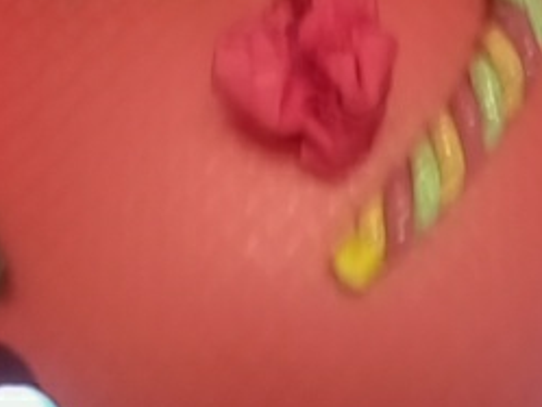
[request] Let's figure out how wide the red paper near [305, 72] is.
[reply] 4.2 cm
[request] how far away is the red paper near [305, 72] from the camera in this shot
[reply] 18.0 cm
